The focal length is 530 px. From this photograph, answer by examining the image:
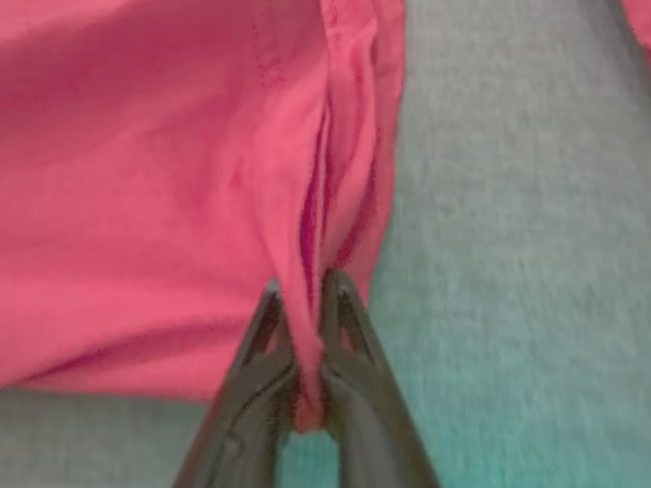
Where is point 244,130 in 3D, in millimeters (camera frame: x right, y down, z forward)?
(-20, -28, 131)

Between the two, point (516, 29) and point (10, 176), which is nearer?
point (10, 176)

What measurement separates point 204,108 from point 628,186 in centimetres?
10.9

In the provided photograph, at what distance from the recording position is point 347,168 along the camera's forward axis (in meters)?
0.12

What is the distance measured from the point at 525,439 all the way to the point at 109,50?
5.08 inches

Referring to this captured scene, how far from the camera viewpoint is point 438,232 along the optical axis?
0.13 meters

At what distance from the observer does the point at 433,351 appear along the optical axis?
11.4cm

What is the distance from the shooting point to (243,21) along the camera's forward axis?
127mm

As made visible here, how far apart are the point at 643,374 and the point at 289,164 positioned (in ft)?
0.29

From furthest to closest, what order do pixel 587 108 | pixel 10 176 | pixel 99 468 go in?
pixel 587 108
pixel 10 176
pixel 99 468

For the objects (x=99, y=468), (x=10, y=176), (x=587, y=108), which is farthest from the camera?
(x=587, y=108)

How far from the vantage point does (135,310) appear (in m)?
0.11

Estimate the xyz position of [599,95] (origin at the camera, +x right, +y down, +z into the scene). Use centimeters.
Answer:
(7.7, -4.2, 15.1)

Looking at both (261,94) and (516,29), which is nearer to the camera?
(261,94)

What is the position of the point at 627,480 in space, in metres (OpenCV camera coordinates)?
(0.059, 0.046, 0.103)

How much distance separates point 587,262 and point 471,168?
0.04 metres

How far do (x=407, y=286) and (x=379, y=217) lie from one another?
0.02 m

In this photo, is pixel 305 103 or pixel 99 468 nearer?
pixel 99 468

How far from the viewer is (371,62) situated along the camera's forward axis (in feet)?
0.49

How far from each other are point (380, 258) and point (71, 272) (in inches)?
2.79

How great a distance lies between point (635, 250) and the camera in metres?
0.13

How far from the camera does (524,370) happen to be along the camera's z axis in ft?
0.37

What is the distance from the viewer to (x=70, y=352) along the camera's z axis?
10.3 cm
